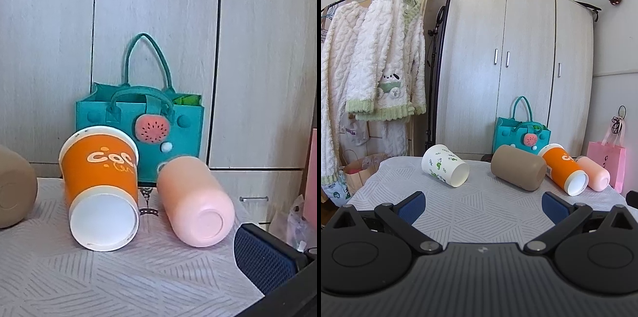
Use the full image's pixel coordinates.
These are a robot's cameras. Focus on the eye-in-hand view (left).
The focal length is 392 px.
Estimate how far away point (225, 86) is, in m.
1.09
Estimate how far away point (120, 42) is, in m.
1.05
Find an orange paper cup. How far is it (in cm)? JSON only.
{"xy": [103, 187], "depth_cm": 32.7}
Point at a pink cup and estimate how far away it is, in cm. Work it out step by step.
Pixel: (194, 200)
Edge pixels: (166, 215), (221, 187)
Size in the image = sqrt((221 - 166)**2 + (215 - 187)**2) = 62 px
Actual size ~ 5.7 cm
Depth = focal length * actual size / size in the image = 392 * 5.7 / 62 = 36.0 cm
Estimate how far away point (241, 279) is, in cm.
29.8
